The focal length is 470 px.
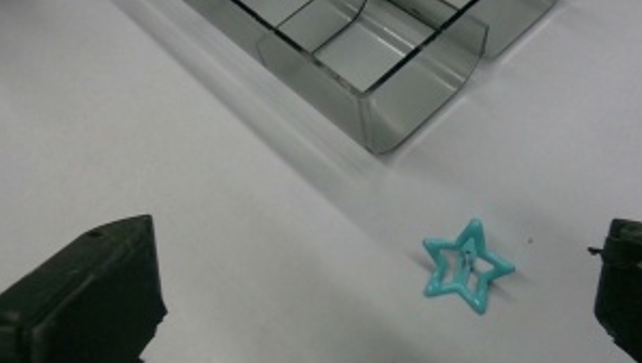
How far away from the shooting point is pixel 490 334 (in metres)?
0.142

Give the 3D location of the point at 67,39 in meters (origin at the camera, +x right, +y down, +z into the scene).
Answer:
(-0.128, -0.072, 0.245)

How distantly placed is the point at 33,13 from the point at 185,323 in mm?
201

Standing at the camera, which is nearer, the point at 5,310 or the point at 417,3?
the point at 5,310

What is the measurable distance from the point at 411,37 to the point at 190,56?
0.335 ft

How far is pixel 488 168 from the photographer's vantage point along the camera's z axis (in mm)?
169

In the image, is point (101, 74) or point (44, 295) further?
point (101, 74)

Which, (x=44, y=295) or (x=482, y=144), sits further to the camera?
(x=482, y=144)

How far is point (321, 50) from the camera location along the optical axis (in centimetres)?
20.8

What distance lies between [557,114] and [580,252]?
0.055 m

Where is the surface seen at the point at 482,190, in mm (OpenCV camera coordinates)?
(58, 3, 165)

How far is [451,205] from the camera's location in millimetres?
165

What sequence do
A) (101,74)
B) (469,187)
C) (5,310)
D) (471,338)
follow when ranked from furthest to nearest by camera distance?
(101,74)
(469,187)
(471,338)
(5,310)

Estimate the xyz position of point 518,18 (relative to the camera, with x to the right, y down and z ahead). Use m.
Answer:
(0.077, -0.063, 0.181)

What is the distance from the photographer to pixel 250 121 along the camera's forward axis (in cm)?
19.9

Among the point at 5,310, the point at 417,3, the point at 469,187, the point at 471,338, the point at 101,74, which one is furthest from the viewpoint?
the point at 101,74

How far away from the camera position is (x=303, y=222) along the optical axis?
172 mm

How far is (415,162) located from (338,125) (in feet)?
0.106

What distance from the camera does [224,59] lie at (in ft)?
0.717

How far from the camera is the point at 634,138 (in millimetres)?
164

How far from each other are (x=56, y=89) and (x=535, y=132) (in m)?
0.215

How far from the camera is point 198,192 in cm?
18.6

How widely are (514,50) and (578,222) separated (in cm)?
7.9
